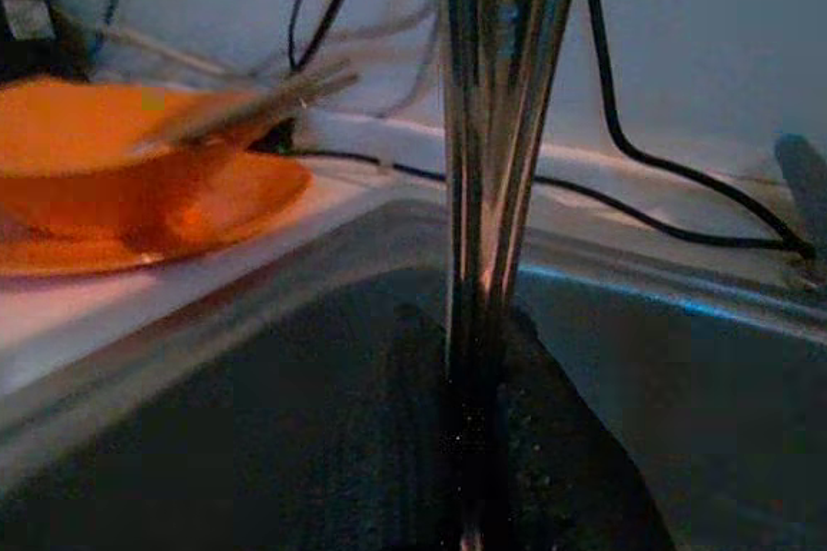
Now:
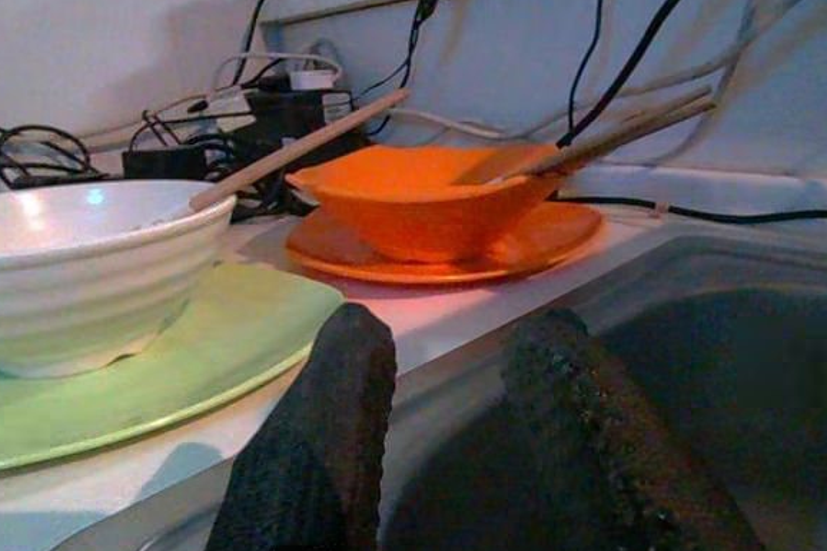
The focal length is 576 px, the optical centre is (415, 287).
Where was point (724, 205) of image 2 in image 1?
[445, 164]
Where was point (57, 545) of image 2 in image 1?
out of view
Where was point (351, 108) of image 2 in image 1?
[50, 19]
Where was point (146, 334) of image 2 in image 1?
out of view
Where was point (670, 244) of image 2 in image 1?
[377, 210]
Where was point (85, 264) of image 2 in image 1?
out of view
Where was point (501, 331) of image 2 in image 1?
[135, 337]
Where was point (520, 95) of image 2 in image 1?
[243, 25]
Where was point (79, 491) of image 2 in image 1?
out of view
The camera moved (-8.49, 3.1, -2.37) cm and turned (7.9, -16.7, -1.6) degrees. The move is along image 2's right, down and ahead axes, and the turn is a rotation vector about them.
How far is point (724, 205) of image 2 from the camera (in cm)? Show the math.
Same point in image 1: (445, 164)
Lens distortion: small
Without the rotation = (445, 164) rotated by (-7.9, 16.7, 1.6) degrees = (621, 244)
Disparity in x = 621 − 724 = -103 px
Pixels from centre = 621 − 415 = 206 px
Depth = (focal length × move right − pixels from centre × move ahead) / disparity = (576 × (-8.49) − 206 × (-2.37)) / (-103) = (-4890.24 − (-488.22)) / (-103) = -4402.02 / (-103) = 42.7 cm
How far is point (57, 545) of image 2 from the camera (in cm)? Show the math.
Same point in image 1: out of view, so can't triangulate
Estimated depth ≈ 15.3 cm
